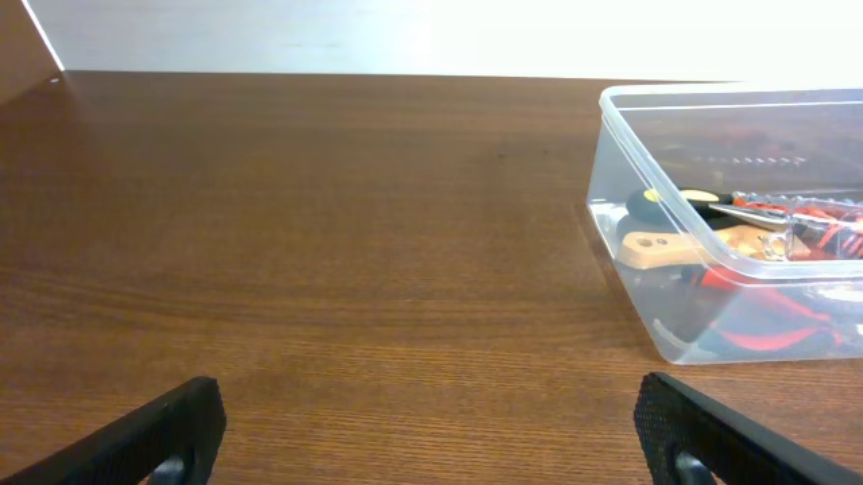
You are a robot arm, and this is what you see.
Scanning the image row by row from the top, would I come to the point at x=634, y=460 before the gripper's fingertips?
No
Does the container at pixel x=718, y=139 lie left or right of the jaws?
Right
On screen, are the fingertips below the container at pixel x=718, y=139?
Yes
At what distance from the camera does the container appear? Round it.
35 cm
